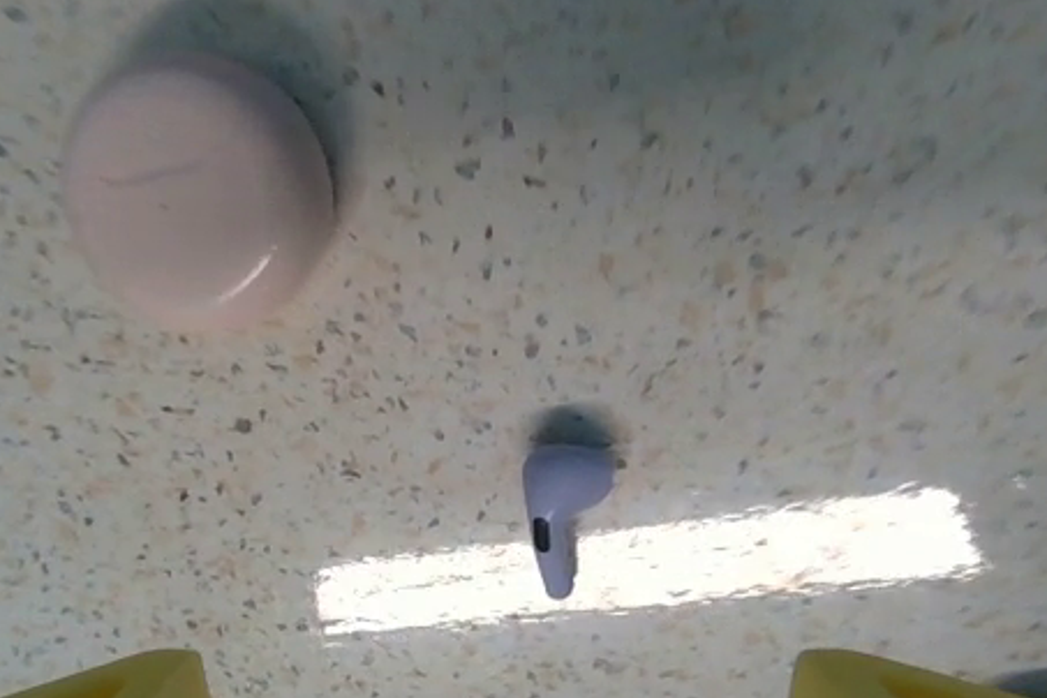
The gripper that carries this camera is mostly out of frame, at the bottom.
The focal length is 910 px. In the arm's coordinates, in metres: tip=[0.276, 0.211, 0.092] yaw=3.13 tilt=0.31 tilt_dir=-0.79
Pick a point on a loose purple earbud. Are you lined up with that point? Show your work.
Loose purple earbud: pixel (555, 502)
Where the gripper would land: (587, 455)
Error right in the picture ≈ -0.005 m
Error up in the picture ≈ -0.009 m
Picture right, in the arm's axes = (cos(yaw), sin(yaw)) = (cos(3.13), sin(3.13)) = (-1.000, 0.012)
Picture up, in the arm's axes = (-sin(yaw), cos(yaw)) = (-0.012, -1.000)
Move = error right × picture right + error up × picture up = -0.005 × (-1.000, 0.012) + (-0.009) × (-0.012, -1.000) = (0.005, 0.009) m
Target = tip + move = (0.276, 0.211) + (0.005, 0.009) = (0.281, 0.220) m
Distance to move = √(0.005² + 0.009²) = 0.010 m
Lined up (within 0.02 m)? 0.010 < 0.02, so yes
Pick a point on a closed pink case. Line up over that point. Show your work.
Closed pink case: pixel (199, 190)
Where the gripper would land: (587, 455)
Error right in the picture ≈ -0.064 m
Error up in the picture ≈ 0.047 m
Picture right, in the arm's axes = (cos(yaw), sin(yaw)) = (cos(3.13), sin(3.13)) = (-1.000, 0.012)
Picture up, in the arm's axes = (-sin(yaw), cos(yaw)) = (-0.012, -1.000)
Move = error right × picture right + error up × picture up = -0.064 × (-1.000, 0.012) + 0.047 × (-0.012, -1.000) = (0.063, -0.048) m
Target = tip + move = (0.276, 0.211) + (0.063, -0.048) = (0.339, 0.163) m
Distance to move = √(0.063² + (-0.048)²) = 0.079 m
Lined up to begin with (within 0.02 m)? 0.079 ≥ 0.02, so no
